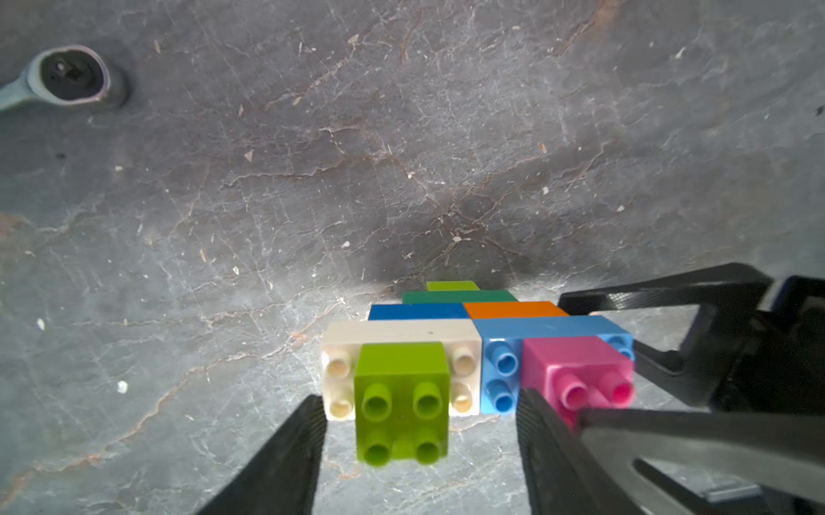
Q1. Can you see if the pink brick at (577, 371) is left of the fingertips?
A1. No

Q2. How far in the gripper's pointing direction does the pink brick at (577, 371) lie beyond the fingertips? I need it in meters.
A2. 0.010

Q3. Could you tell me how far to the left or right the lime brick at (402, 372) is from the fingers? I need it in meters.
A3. 0.005 to the left

